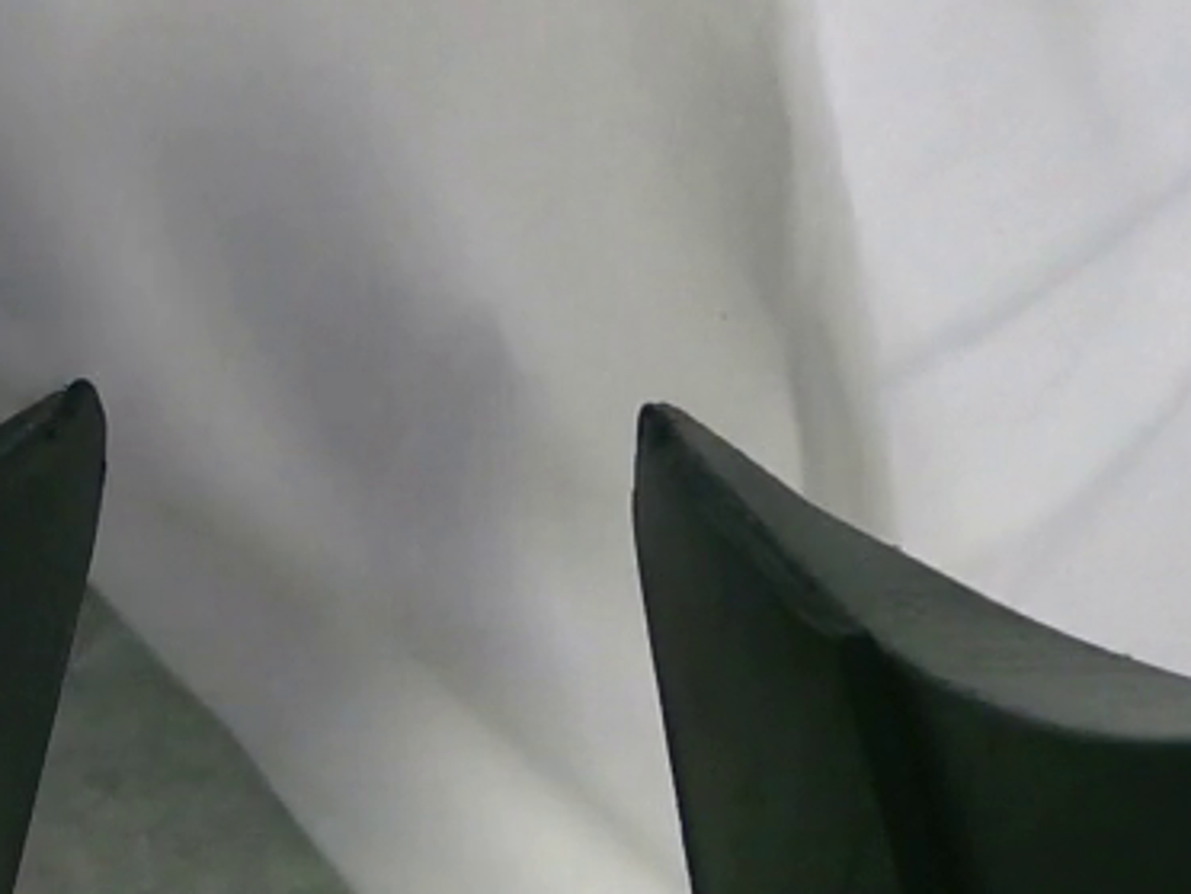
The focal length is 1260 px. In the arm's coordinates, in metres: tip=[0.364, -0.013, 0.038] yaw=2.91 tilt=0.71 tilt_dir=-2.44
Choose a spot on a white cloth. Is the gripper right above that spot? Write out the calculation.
White cloth: pixel (408, 43)
Spot straight below the gripper: (280, 344)
Error right in the picture: about 0.019 m
Error up in the picture: about 0.041 m
Picture right, in the arm's axes = (cos(yaw), sin(yaw)) = (cos(2.91), sin(2.91)) = (-0.973, 0.230)
Picture up, in the arm's axes = (-sin(yaw), cos(yaw)) = (-0.230, -0.973)
Move = error right * picture right + error up * picture up = 0.019 * (-0.973, 0.230) + 0.041 * (-0.230, -0.973) = (-0.028, -0.036) m
Goal = tip + move = (0.364, -0.013) + (-0.028, -0.036) = (0.336, -0.049) m
Distance to move = sqrt((-0.028)^2 + (-0.036)^2) = 0.046 m
Lined up (within 0.02 m)? 0.046 >= 0.02, so no
